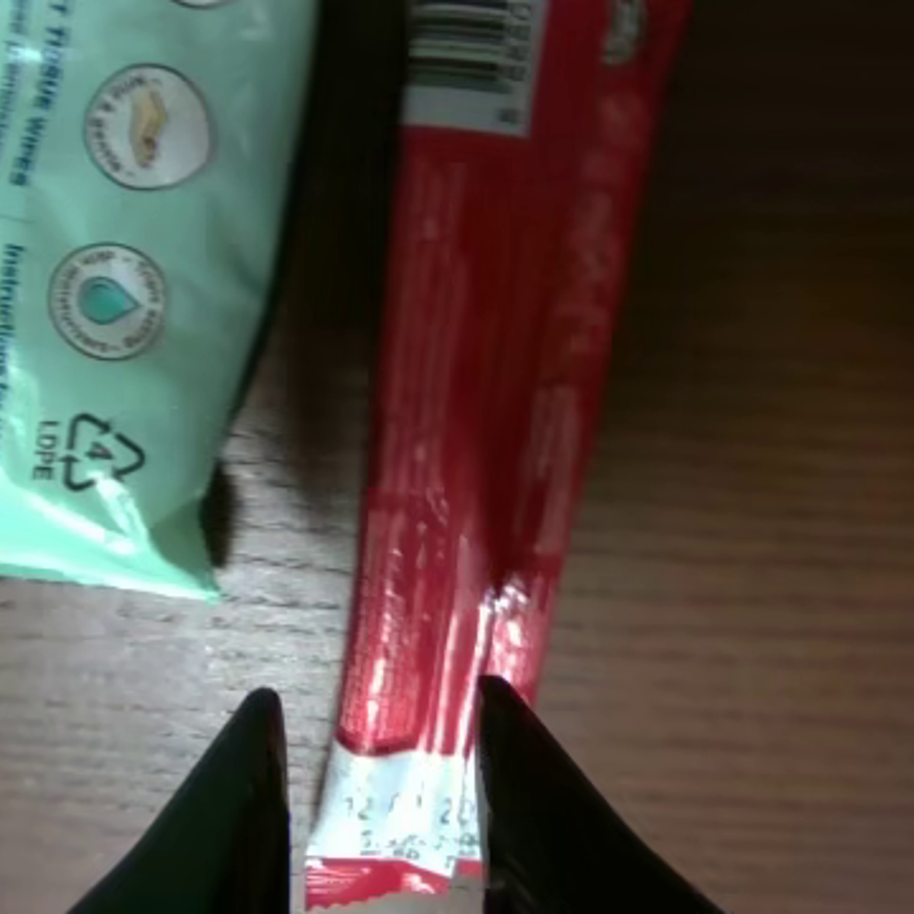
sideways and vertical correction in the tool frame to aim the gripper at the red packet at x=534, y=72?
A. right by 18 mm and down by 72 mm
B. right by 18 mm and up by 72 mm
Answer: B. right by 18 mm and up by 72 mm
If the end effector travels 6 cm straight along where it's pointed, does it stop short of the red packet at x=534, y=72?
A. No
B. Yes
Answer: A. No
